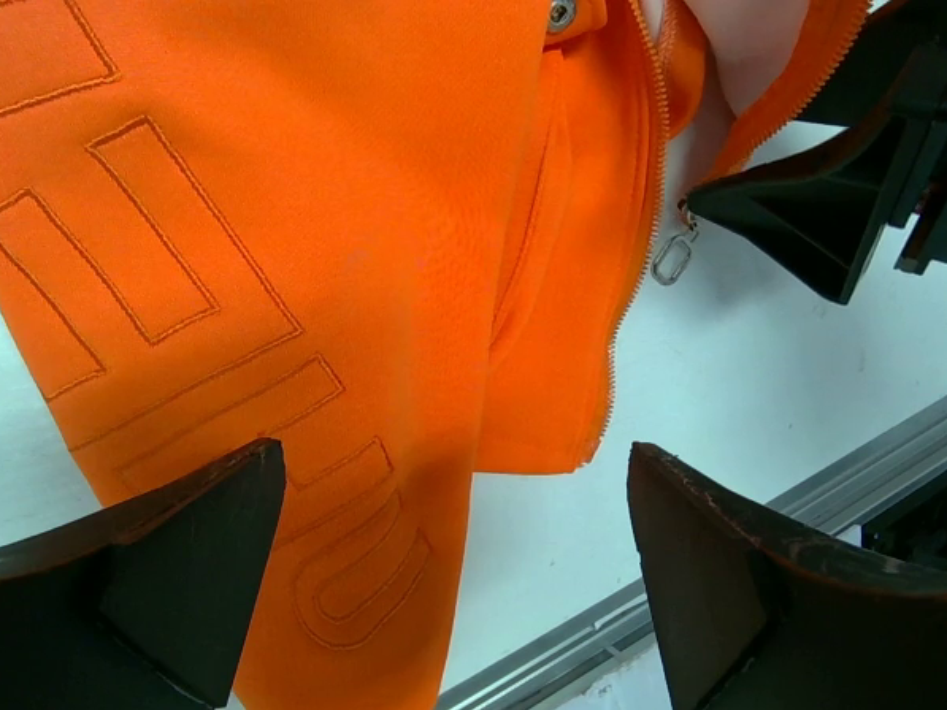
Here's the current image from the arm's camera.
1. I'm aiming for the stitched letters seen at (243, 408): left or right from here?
left
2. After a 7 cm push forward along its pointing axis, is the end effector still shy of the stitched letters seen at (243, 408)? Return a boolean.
false
